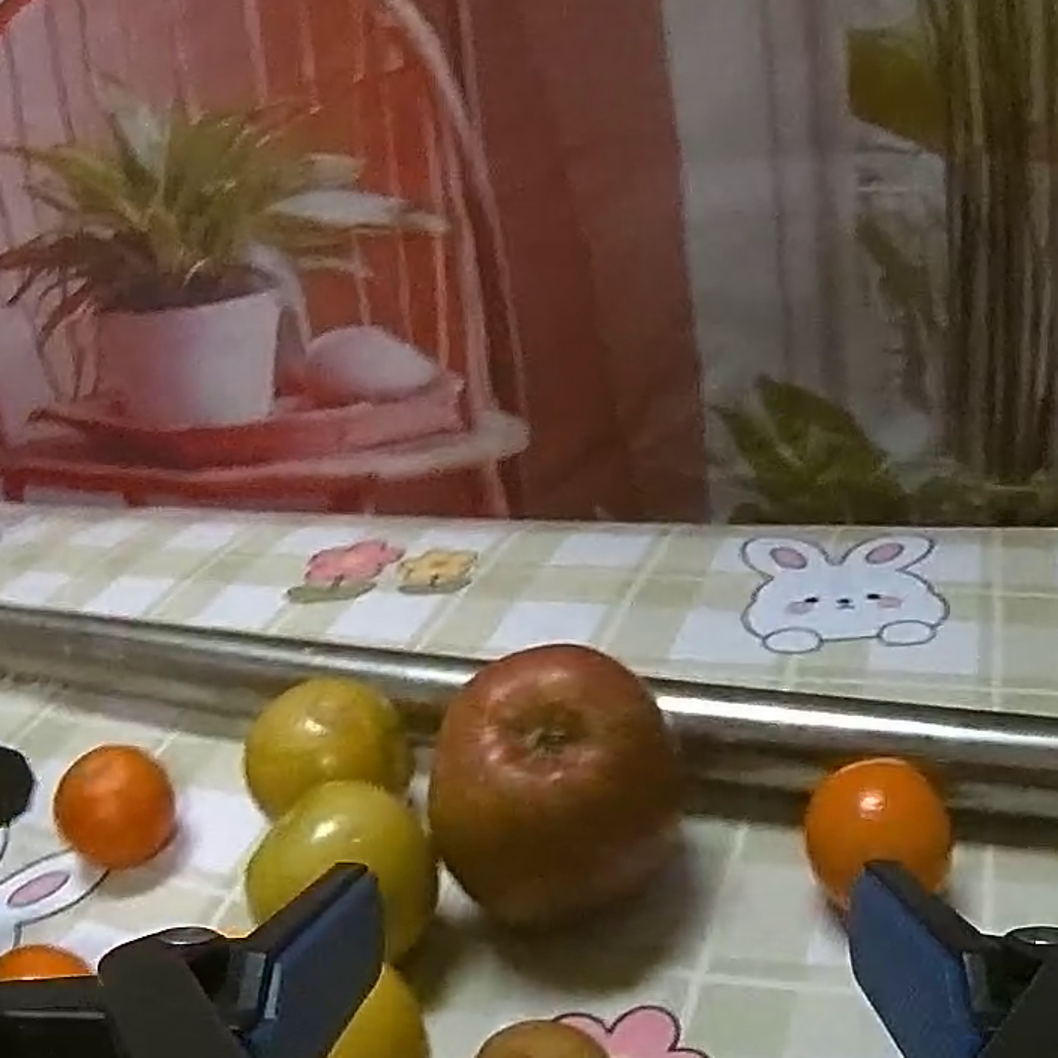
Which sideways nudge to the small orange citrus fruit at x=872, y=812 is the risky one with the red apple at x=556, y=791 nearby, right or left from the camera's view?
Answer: left
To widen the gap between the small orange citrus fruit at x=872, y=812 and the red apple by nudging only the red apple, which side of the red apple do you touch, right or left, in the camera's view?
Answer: right
